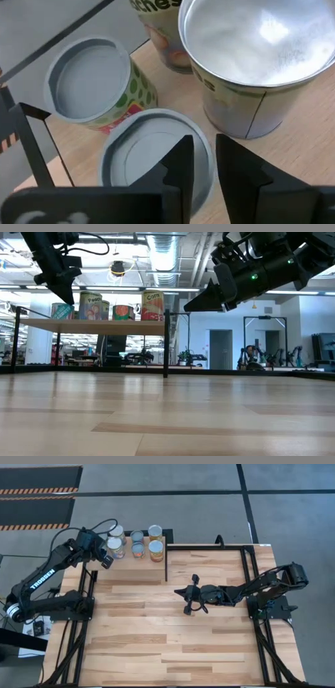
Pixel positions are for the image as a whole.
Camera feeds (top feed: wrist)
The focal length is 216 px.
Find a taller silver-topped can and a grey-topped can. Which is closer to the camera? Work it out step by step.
Taller silver-topped can: at (266, 38), depth ≈ 8.6 cm
Grey-topped can: at (135, 138), depth ≈ 12.7 cm
Compare the depths: 8.6 < 12.7
Closer: taller silver-topped can
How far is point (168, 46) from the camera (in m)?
0.160
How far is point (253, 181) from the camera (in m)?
0.062
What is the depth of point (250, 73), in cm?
8.2
